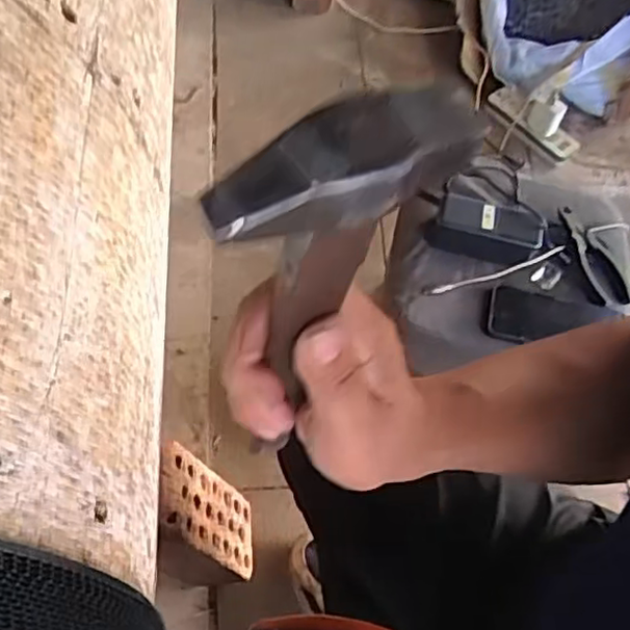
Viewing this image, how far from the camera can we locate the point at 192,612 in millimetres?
836

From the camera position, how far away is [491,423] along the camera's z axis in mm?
388

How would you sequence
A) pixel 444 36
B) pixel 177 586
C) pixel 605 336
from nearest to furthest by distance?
pixel 605 336 < pixel 177 586 < pixel 444 36

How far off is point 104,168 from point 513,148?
1.006 metres

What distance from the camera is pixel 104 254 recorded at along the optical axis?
0.485 meters

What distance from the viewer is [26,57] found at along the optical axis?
1.575ft

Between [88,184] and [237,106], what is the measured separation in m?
0.994

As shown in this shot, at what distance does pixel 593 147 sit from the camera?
4.629 feet

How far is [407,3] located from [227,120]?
0.486 m

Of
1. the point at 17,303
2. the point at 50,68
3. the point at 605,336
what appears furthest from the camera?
the point at 50,68

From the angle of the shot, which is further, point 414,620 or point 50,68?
point 414,620

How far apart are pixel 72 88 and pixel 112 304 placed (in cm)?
16.6

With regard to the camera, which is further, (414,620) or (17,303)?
(414,620)

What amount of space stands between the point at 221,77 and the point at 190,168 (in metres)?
0.263

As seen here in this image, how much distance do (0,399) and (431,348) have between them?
2.004 ft

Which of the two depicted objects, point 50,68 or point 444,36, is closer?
point 50,68

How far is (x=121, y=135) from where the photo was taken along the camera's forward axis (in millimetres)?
562

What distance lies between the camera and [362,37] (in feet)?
5.085

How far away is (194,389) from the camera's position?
39.93 inches

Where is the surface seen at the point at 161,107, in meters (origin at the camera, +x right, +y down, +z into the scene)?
(-0.153, -0.199, 0.687)

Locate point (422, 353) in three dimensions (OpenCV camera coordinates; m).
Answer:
(0.129, 0.053, 0.871)

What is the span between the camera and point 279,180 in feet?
0.642

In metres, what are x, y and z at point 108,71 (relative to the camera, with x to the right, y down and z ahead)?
(-0.170, -0.195, 0.571)
